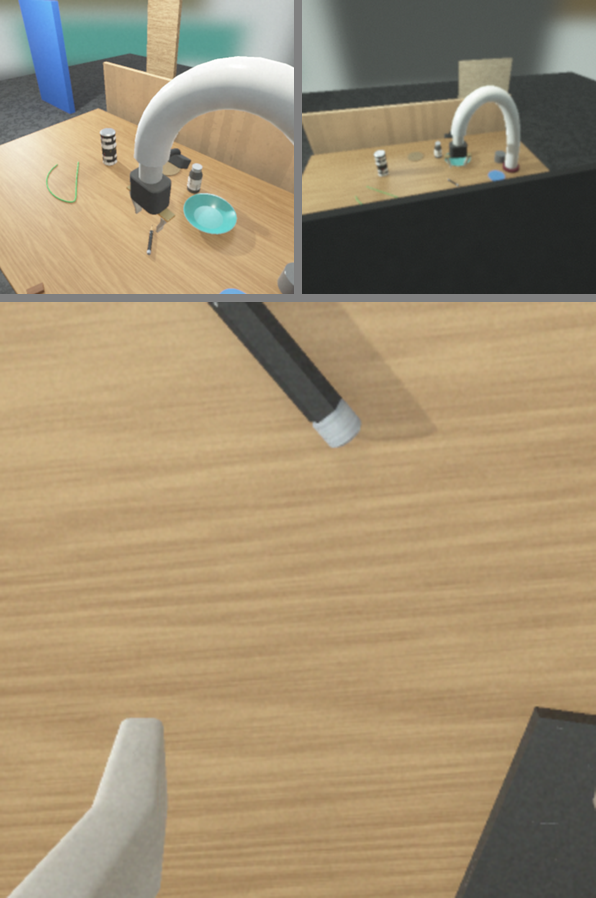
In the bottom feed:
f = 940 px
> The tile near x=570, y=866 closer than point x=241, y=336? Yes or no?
no
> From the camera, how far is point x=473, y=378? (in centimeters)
about 23.1 cm
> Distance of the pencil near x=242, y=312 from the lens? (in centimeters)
about 21.0 cm
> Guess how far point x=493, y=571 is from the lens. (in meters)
about 0.261 m
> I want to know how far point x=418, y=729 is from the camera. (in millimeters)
about 291 mm
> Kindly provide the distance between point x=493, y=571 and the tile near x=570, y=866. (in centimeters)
about 11.7 cm
